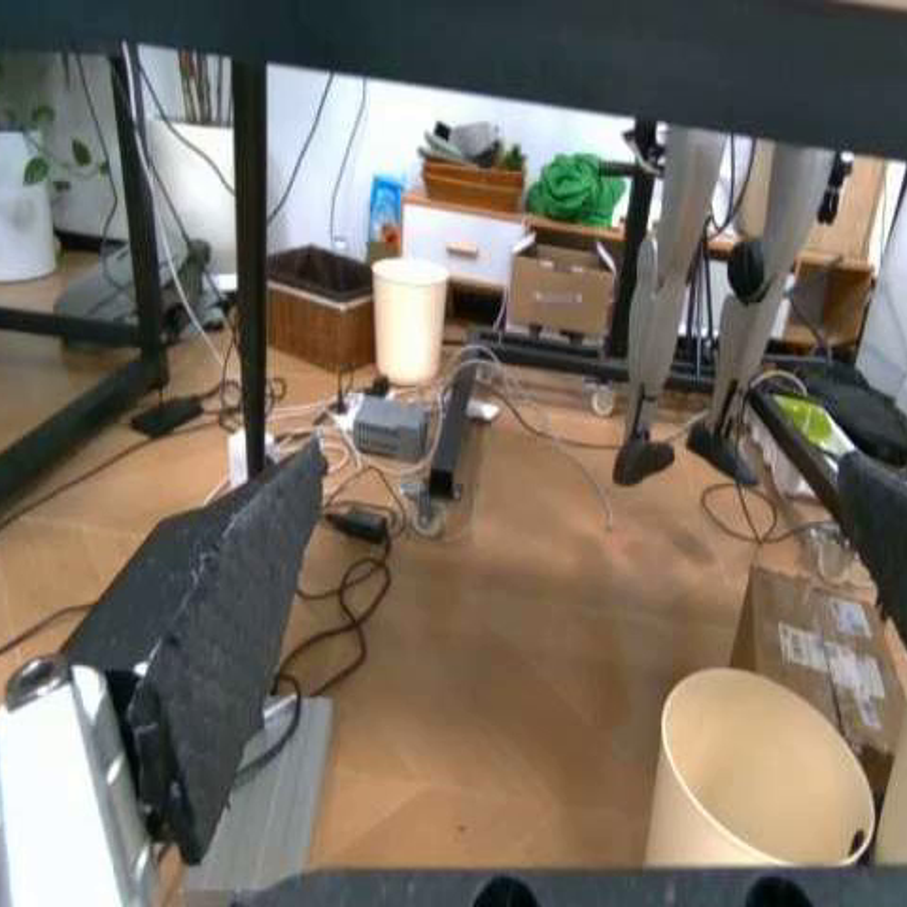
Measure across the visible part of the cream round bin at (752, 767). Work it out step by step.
Actual size ≈ 23.0 cm
Edges: (658, 767), (860, 767)
Size in the image = 860 - 658 = 202 px
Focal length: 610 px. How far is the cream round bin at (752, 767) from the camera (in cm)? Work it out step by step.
Distance from the camera = focal length · actual size / size in the image = 610 · 23.0 / 202 = 69.5 cm
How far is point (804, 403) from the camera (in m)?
2.044
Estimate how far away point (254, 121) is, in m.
0.910
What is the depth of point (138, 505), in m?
1.333
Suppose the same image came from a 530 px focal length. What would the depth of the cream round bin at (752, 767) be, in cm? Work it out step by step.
Distance from the camera = focal length · actual size / size in the image = 530 · 23.0 / 202 = 60.3 cm
